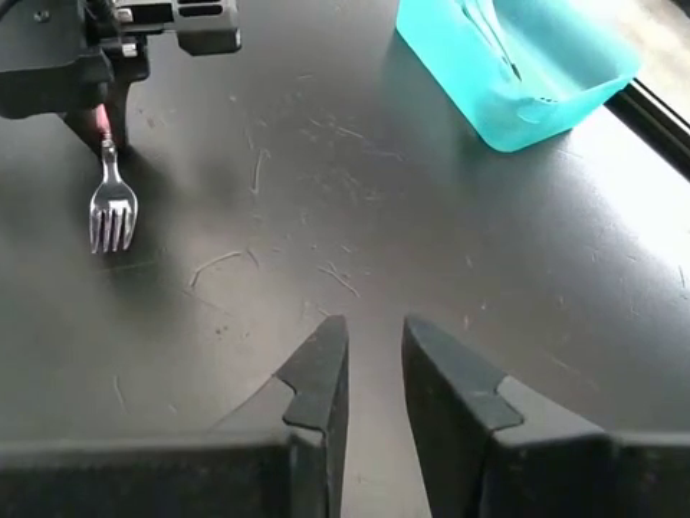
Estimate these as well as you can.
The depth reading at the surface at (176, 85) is 13.7 inches.
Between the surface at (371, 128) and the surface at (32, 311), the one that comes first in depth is the surface at (32, 311).
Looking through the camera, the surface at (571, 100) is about 13.1 inches away.
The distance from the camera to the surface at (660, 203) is 15.7 inches.
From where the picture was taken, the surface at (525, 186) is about 14.8 inches away.
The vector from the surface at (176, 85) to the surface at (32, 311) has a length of 7.5 inches.
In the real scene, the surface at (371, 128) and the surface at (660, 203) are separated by 10.1 inches, point to point.
